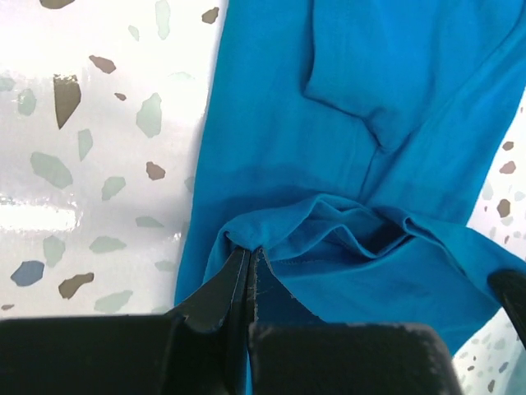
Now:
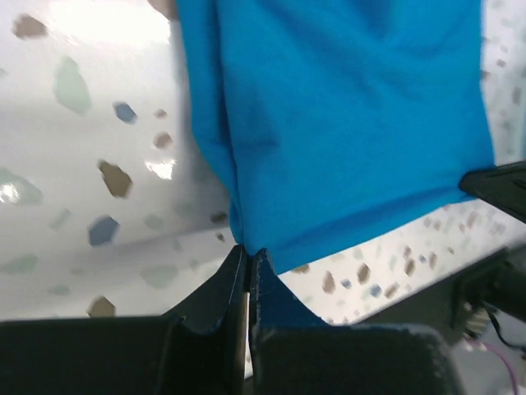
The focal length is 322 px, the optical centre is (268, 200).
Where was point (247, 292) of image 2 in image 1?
on the gripper
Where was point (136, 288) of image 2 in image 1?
out of view
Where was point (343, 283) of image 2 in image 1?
out of view
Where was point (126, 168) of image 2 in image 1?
out of view
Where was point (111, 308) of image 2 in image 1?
out of view
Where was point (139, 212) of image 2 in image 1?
out of view
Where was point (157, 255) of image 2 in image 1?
out of view
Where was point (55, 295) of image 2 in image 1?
out of view
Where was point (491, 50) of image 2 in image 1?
[460, 362]
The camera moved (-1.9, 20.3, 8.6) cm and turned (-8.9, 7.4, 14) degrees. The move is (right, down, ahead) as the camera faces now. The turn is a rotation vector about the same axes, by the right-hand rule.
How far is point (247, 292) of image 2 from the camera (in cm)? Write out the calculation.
Same point in image 1: it moves with the camera, so can't triangulate
Estimated depth: about 9.4 cm
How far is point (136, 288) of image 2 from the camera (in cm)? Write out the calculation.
Same point in image 1: out of view, so can't triangulate
Estimated depth: about 16.9 cm
